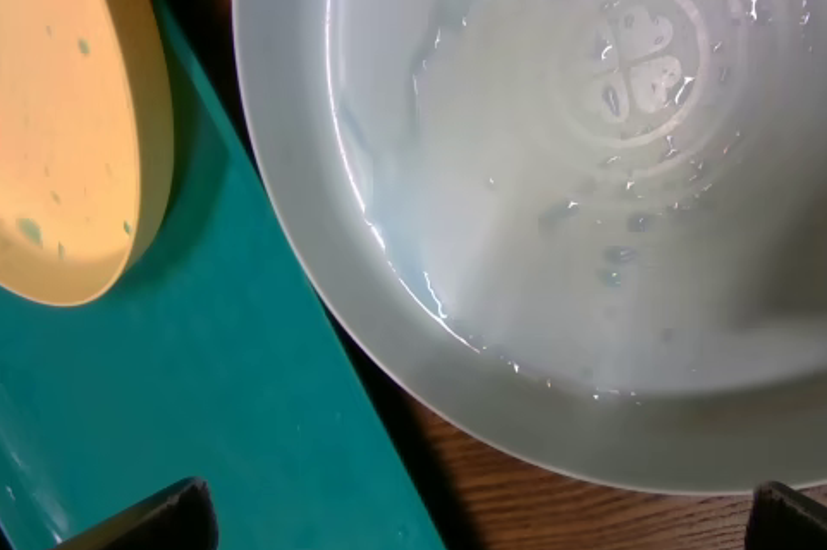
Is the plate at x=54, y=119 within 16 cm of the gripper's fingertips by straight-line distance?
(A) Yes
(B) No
(B) No
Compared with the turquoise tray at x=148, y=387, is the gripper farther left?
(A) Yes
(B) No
(B) No
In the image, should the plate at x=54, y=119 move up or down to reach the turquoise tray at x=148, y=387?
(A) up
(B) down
(B) down
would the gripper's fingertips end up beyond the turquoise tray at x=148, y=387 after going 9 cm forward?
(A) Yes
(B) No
(B) No
